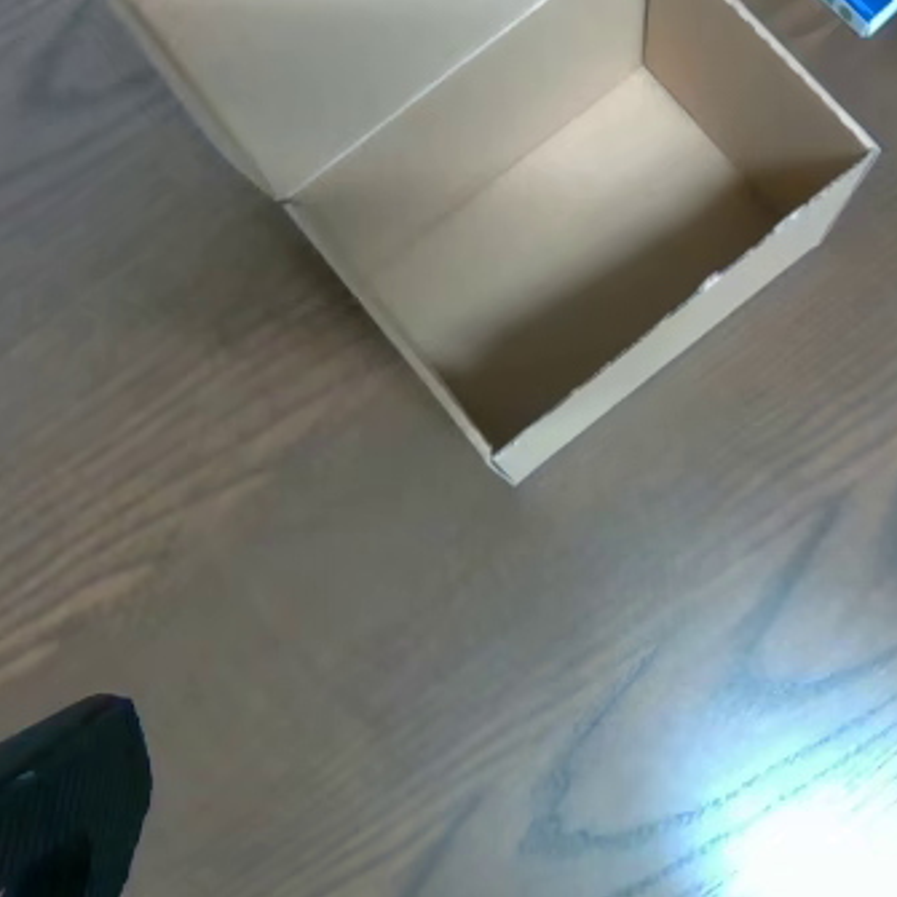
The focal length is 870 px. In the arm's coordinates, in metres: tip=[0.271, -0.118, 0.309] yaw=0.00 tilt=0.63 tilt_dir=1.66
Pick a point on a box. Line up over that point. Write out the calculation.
Box: at (558, 156)
Going straight down, the gripper lands at: (577, 626)
Gap right in the image ≈ -0.010 m
Gap up in the image ≈ 0.235 m
Image right, in the arm's axes = (cos(yaw), sin(yaw)) = (cos(0.00), sin(0.00)) = (1.000, 0.000)
Image up, in the arm's axes = (-sin(yaw), cos(yaw)) = (0.000, 1.000)
Move = gap right · image right + gap up · image up = -0.010 · (1.000, 0.000) + 0.235 · (0.000, 1.000) = (-0.010, 0.235) m
New position = tip + move = (0.271, -0.118) + (-0.010, 0.235) = (0.261, 0.117) m
Length of the move = √((-0.010)² + 0.235²) = 0.235 m
Lined up before moving (within 0.02 m)? 0.235 ≥ 0.02, so no
